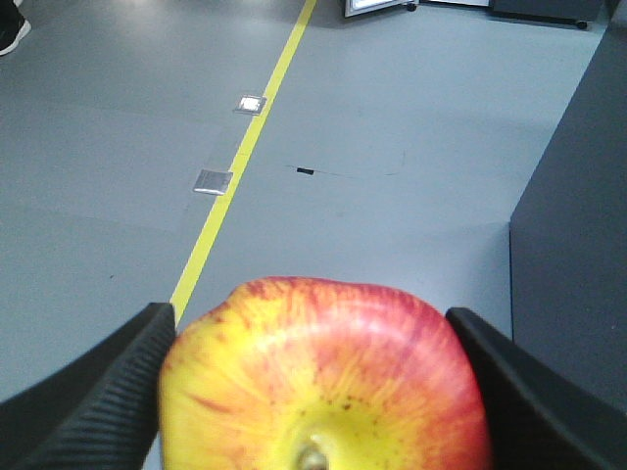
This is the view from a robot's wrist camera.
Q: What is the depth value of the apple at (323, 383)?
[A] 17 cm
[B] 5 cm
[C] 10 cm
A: [C] 10 cm
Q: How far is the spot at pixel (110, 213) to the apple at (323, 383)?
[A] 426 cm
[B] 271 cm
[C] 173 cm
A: [C] 173 cm
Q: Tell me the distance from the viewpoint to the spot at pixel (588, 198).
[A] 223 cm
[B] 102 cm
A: [B] 102 cm
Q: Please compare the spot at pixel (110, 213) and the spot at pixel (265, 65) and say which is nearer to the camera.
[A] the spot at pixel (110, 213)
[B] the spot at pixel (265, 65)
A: [A] the spot at pixel (110, 213)
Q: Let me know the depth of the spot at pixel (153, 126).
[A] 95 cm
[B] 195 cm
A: [B] 195 cm
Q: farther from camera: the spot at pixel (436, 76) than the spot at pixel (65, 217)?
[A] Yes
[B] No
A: [A] Yes
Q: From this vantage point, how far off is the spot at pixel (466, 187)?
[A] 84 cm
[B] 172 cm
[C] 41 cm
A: [B] 172 cm
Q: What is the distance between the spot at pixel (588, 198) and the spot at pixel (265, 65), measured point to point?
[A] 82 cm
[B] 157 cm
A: [B] 157 cm
